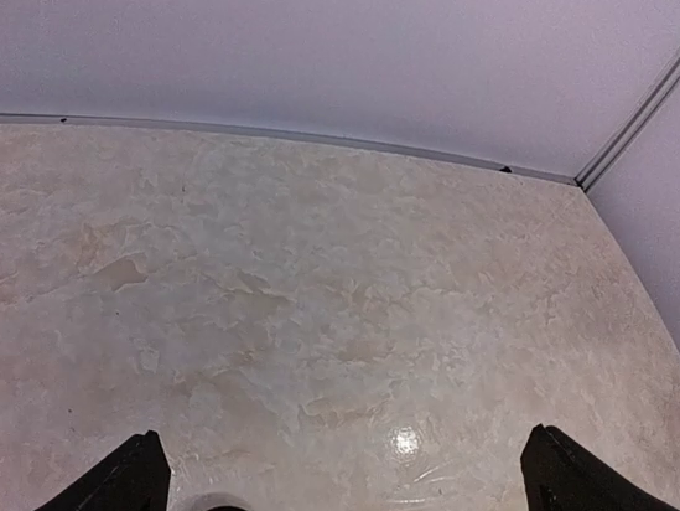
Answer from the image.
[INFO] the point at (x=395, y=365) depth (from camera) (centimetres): 36.9
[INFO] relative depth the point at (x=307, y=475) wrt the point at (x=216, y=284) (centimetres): -7.0
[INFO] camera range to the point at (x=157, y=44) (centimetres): 40.0
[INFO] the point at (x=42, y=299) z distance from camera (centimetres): 28.2
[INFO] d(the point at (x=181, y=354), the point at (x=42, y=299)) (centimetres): 11.9
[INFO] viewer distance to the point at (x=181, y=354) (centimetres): 30.4
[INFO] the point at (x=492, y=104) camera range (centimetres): 59.9
